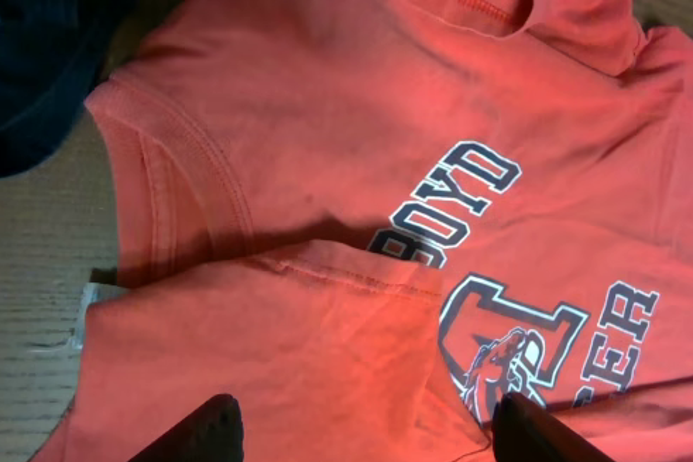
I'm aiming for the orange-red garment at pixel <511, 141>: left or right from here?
right
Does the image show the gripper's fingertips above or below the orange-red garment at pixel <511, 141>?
below
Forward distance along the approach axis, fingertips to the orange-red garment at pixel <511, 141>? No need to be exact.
approximately 0.19 m
